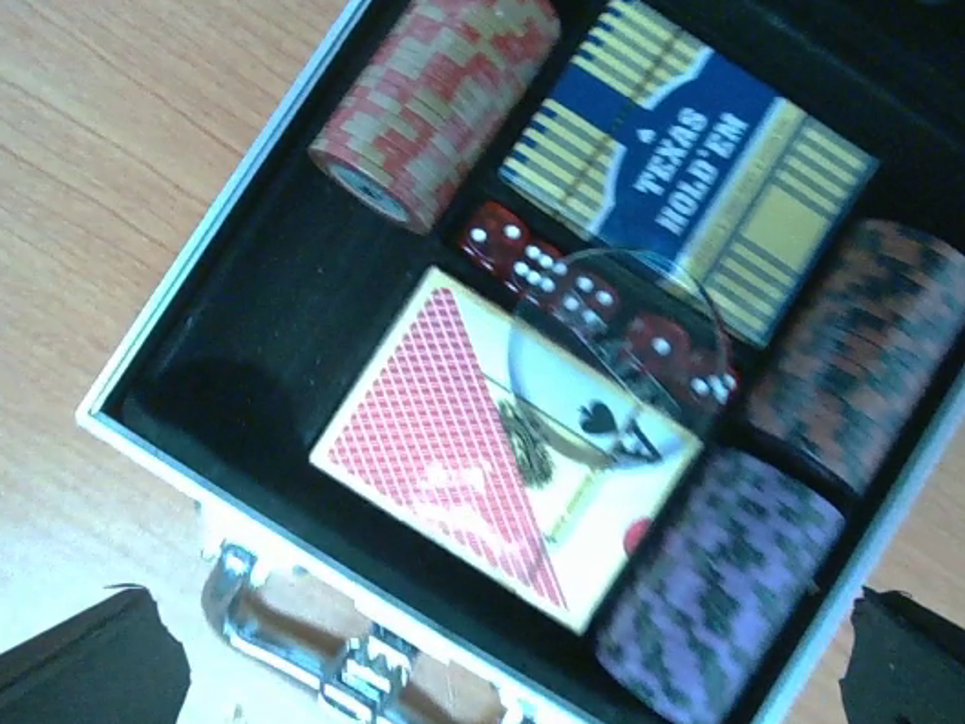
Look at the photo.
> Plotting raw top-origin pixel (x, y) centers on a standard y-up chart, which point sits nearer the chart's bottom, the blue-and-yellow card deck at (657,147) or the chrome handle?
The blue-and-yellow card deck.
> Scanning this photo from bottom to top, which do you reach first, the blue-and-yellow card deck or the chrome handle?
The chrome handle.
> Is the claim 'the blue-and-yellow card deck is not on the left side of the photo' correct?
Yes.
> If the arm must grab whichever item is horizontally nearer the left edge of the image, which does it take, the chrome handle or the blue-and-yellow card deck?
The chrome handle.
